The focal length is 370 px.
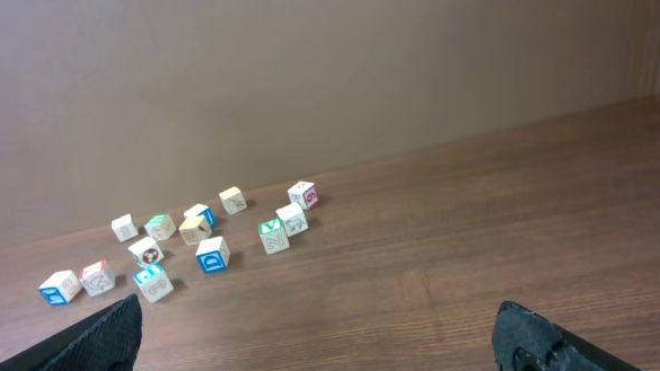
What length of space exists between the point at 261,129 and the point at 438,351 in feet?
1.429

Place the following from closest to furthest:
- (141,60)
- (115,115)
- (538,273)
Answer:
(538,273)
(141,60)
(115,115)

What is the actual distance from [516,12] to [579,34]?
0.106 metres

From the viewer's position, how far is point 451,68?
57.0cm

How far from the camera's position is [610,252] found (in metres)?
0.331

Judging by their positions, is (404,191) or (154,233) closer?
(404,191)

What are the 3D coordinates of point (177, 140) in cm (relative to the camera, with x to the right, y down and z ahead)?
(-25.7, -7.6, 60.6)

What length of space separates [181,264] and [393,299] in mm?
294

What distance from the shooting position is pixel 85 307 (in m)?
0.446

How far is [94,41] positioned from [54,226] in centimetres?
36.8

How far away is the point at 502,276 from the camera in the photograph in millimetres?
335

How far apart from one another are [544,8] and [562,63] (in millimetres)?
92

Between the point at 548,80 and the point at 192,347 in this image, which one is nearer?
the point at 192,347

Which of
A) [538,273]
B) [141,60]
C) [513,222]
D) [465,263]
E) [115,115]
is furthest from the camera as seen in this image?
[115,115]

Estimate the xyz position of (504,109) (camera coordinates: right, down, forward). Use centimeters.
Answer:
(28.4, -12.3, 60.2)

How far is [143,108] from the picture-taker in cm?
58.0

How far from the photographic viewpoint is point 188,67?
1.816 ft

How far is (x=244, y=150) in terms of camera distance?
2.029 ft

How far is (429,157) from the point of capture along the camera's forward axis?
1.934ft

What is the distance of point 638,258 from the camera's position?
0.318m

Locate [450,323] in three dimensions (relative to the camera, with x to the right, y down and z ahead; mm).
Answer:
(99, 113, 304)

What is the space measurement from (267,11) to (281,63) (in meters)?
0.074
